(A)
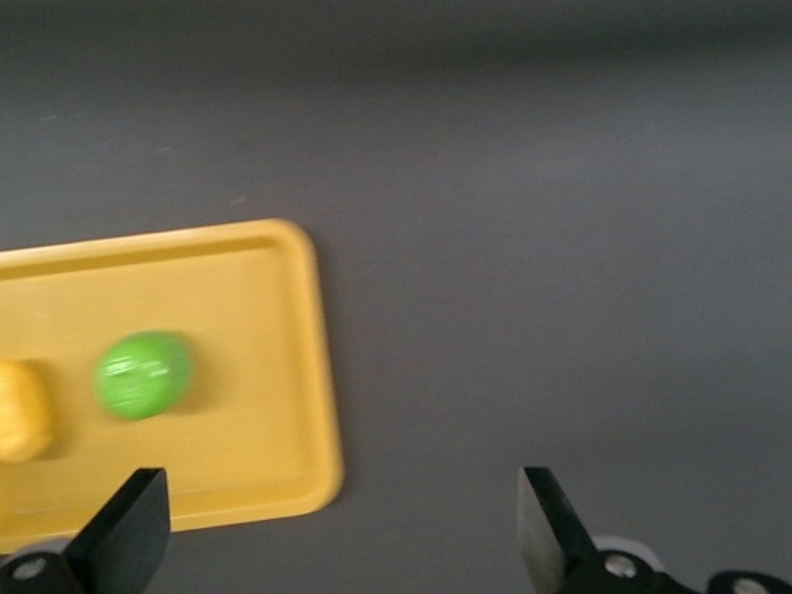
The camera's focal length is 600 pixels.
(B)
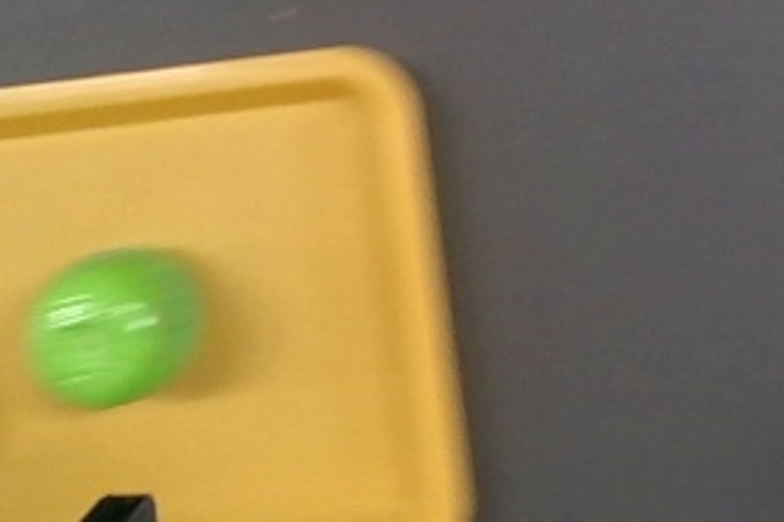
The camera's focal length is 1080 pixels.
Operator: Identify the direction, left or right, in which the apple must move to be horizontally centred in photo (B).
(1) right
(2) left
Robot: (1) right
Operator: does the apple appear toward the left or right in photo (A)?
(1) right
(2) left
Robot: (2) left
